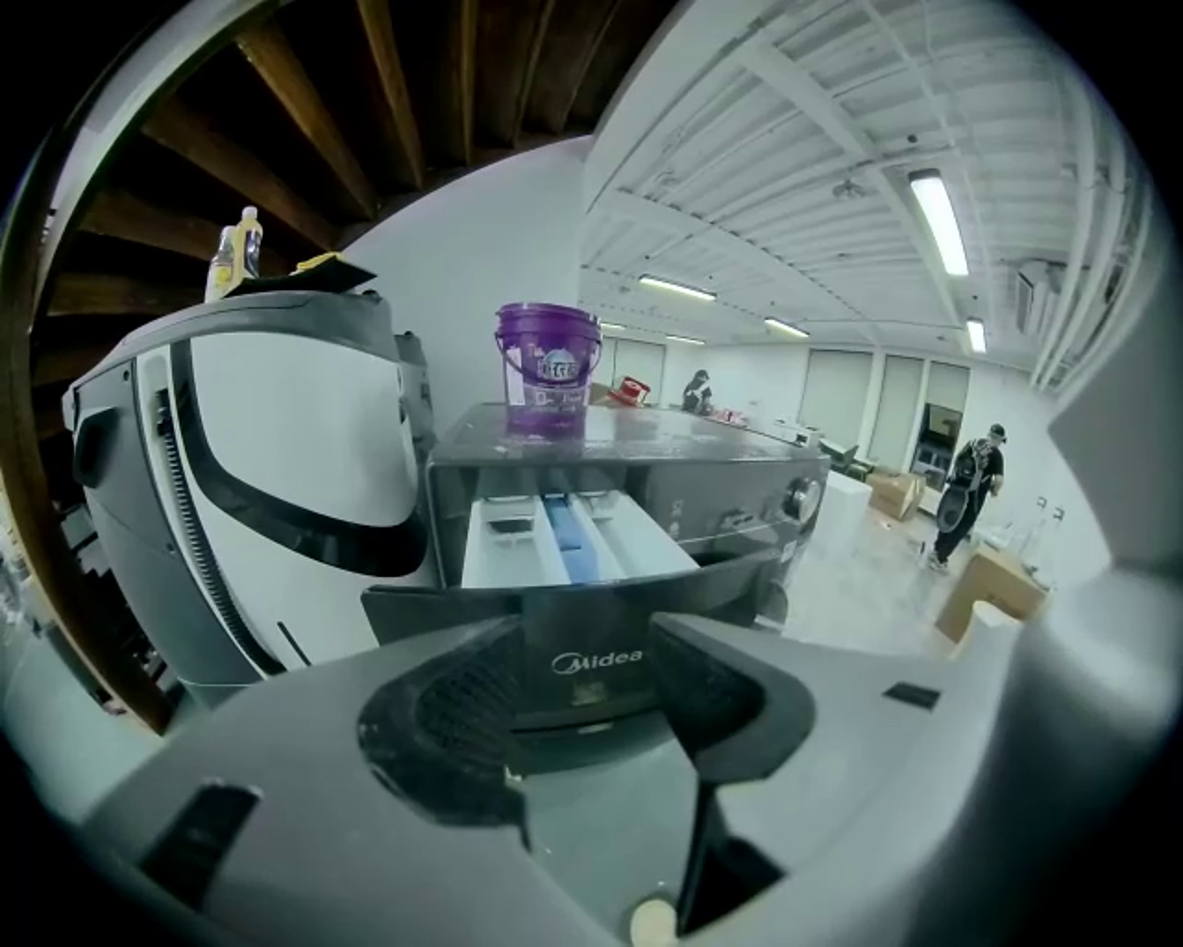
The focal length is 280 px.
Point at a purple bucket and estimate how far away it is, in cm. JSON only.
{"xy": [548, 343], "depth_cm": 37.5}
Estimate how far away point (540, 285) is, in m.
1.466
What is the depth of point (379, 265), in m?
1.072
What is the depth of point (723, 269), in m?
2.904
